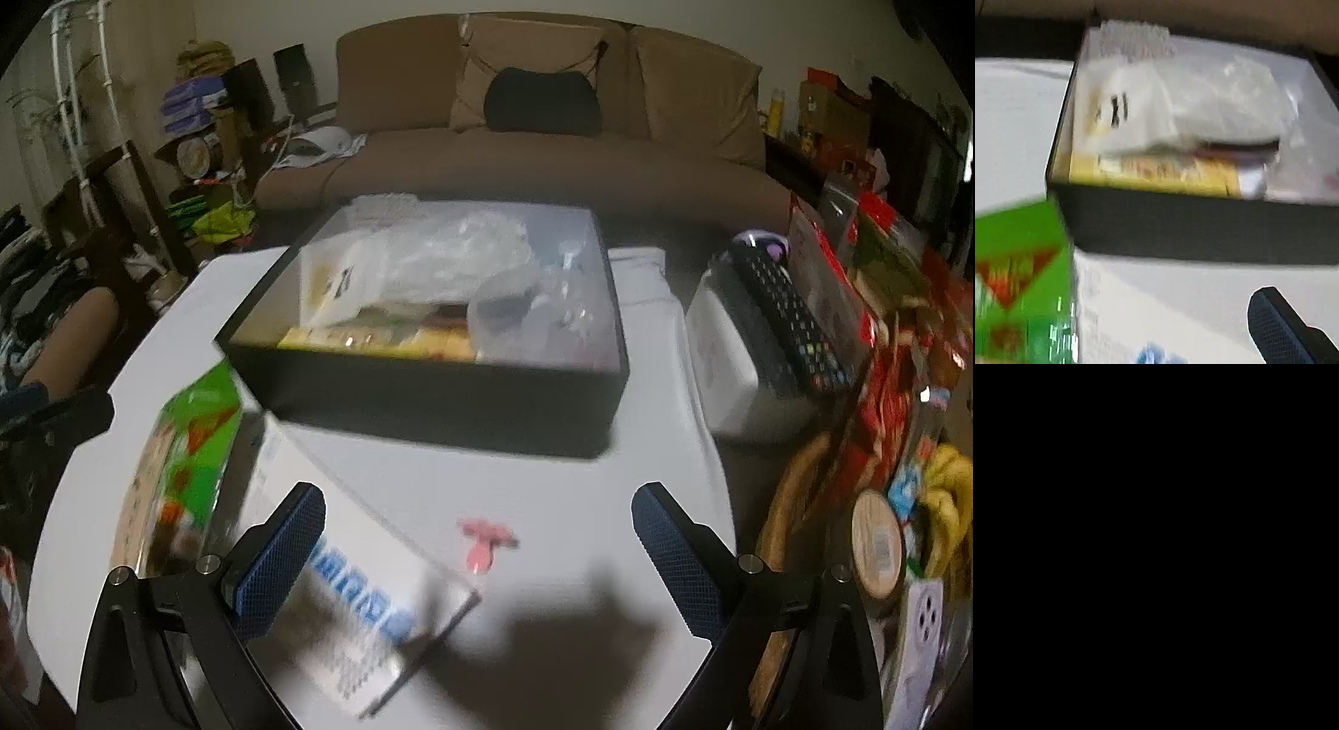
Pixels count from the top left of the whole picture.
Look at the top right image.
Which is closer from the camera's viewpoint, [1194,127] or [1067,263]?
[1067,263]

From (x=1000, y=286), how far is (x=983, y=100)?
0.32 meters

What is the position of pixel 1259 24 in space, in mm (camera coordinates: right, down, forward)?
(312, -450, 946)

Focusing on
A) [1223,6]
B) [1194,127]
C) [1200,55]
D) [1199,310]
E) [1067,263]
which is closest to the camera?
[1067,263]

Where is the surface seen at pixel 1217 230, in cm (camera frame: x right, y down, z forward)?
(5.4, 4.1, 31.1)

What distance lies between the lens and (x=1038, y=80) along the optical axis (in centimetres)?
52.0

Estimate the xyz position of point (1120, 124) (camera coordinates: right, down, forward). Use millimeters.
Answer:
(-41, -66, 407)

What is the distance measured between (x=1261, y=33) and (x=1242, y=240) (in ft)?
2.73

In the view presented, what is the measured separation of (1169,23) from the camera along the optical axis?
0.95 m

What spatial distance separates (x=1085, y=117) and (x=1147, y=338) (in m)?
0.25

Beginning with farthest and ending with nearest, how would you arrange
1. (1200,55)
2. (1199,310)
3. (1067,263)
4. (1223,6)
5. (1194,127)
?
(1223,6) → (1200,55) → (1194,127) → (1199,310) → (1067,263)

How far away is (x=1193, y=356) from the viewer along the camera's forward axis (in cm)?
28.4

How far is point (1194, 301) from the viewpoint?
0.34 metres

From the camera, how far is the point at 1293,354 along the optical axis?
0.276ft

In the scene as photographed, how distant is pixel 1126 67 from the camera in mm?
435

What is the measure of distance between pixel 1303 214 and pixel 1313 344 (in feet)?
0.76

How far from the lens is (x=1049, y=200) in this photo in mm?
278

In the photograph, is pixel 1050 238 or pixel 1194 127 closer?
pixel 1050 238

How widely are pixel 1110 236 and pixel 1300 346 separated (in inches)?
9.85

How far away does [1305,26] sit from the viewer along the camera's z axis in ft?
3.16

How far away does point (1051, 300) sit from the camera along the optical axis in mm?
260

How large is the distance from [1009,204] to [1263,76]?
1.153 ft
